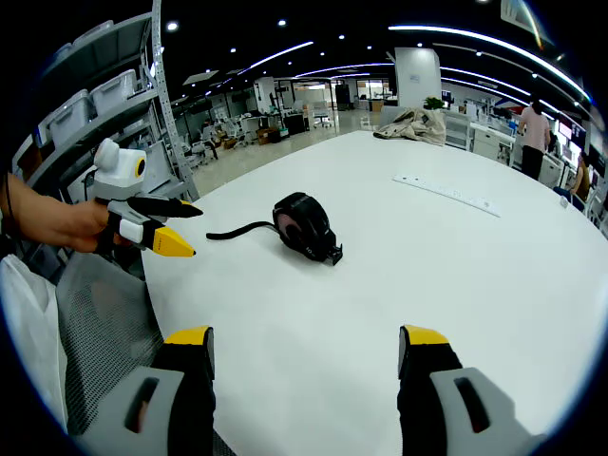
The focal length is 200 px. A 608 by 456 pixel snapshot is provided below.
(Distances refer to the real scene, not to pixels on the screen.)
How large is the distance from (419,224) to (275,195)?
0.33 metres

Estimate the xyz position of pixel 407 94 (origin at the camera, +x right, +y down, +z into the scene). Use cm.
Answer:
(274.4, -386.3, 403.5)

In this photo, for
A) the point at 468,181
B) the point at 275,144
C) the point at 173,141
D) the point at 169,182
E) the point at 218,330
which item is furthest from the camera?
the point at 275,144

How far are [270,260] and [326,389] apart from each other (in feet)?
0.67

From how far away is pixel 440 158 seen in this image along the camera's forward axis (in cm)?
59.7

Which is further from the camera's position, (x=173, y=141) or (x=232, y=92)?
(x=232, y=92)

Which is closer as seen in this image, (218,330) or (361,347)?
(361,347)

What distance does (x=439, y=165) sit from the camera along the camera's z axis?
1.759ft

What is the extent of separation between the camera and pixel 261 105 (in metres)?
4.82

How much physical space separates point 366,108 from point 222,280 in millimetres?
6646

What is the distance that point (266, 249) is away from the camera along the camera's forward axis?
32.9cm

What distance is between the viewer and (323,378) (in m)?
0.16

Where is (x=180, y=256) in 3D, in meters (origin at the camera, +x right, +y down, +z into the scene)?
(-0.137, 0.023, 0.186)

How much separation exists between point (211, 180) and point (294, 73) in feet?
15.34

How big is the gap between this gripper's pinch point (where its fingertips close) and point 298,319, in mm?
105

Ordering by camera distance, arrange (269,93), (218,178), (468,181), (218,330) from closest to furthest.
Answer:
(218,330)
(468,181)
(218,178)
(269,93)

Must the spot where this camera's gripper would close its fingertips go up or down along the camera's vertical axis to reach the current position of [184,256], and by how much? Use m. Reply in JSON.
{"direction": "up", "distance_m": 0.039}

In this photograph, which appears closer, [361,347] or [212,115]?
[361,347]

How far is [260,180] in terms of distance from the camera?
574mm

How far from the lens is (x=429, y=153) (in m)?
0.64

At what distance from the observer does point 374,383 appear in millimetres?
150

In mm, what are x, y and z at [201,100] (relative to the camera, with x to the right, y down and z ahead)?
(-3223, -4121, 4514)

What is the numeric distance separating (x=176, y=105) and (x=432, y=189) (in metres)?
6.91

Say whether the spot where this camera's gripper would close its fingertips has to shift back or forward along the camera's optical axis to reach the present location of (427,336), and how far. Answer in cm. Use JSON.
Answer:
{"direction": "back", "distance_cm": 4.0}

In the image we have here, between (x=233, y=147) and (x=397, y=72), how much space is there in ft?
16.50

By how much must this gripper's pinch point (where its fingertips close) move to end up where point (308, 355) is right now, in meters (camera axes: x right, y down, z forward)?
(-0.003, 0.066, 0.060)

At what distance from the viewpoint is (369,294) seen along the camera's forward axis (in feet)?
0.77
